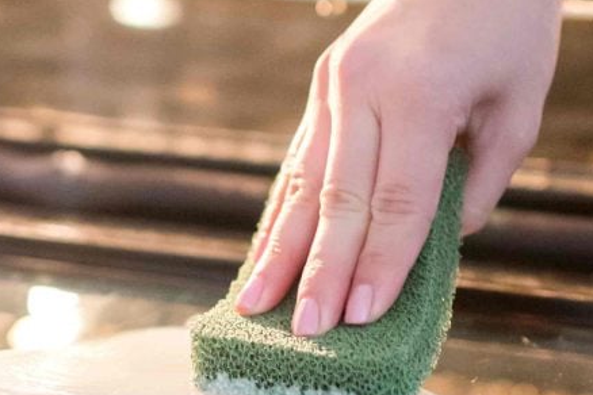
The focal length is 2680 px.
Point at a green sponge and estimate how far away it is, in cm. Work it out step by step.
Location: (347, 348)
Edges: (207, 390), (454, 283)
Size in pixels = √((454 − 207)² + (390 − 283)²) = 269 px
Actual size ≈ 9.0 cm
Depth = focal length × actual size / size in pixels = 2680 × 9.0 / 269 = 89.7 cm
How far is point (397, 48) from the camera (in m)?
0.92
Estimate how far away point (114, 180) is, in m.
1.10
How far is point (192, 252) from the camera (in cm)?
104.5
